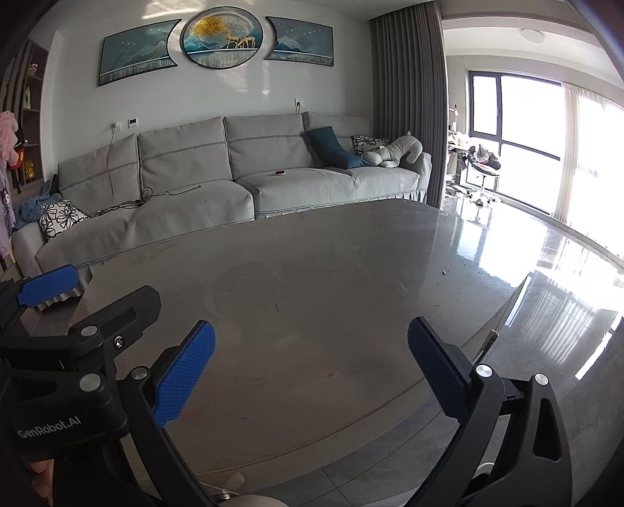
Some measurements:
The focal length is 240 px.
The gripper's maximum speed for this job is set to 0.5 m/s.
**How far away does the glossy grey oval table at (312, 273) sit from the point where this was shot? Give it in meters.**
0.483 metres

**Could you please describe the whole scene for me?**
This is a bright living room with a long grey sofa against a white wall, with cushions and some cables lying on it. A grey table with a smooth surface fills the middle of the view, with black and blue gripper parts in the foreground. To the right, a shiny tiled floor leads towards large windows.

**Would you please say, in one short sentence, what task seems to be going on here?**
The grippers are held open over a mostly bare surface, but no specific task is evident yet.

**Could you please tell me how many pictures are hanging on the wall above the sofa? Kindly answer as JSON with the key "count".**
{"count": 3}

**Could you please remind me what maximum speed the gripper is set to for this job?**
0.5 m/s

